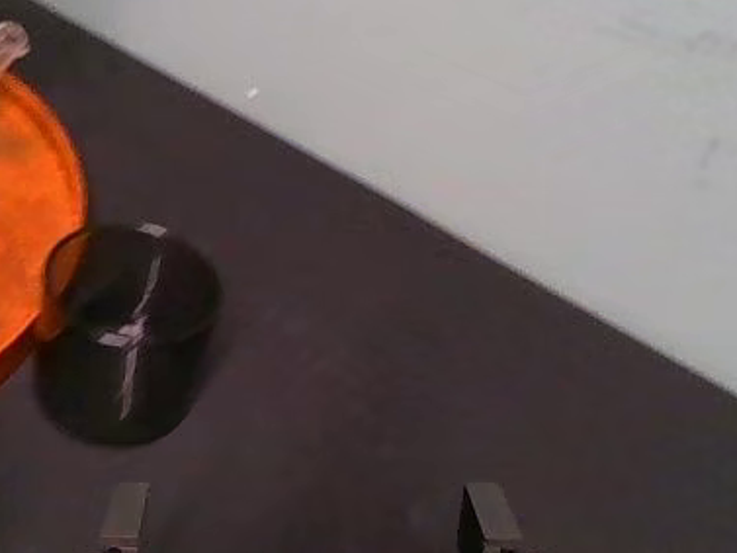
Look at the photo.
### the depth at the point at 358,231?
17 inches

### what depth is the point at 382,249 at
17 inches

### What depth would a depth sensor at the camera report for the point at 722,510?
15 inches

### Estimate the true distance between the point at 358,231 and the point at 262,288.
3 inches

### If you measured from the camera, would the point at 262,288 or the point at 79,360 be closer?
the point at 79,360

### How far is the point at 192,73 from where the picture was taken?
20 inches

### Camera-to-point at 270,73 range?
19 inches

